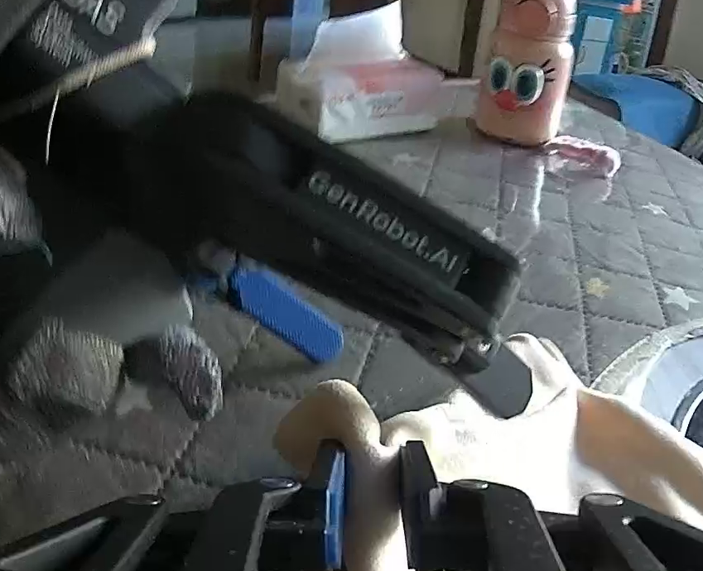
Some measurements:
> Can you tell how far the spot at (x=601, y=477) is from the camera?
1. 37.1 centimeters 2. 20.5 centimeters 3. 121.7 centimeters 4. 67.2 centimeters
2.
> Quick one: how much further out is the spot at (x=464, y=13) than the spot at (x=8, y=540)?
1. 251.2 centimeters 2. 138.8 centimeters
1.
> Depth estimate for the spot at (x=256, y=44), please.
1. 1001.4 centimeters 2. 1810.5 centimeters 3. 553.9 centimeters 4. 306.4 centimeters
4.
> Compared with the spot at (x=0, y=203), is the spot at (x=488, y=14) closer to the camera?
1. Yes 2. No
2.
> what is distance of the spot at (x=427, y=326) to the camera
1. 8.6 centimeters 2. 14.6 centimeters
2.
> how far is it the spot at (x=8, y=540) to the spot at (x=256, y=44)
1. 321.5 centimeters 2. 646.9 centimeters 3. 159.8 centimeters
1.
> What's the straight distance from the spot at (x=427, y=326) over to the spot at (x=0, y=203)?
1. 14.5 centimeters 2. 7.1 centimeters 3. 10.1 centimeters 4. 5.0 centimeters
3.
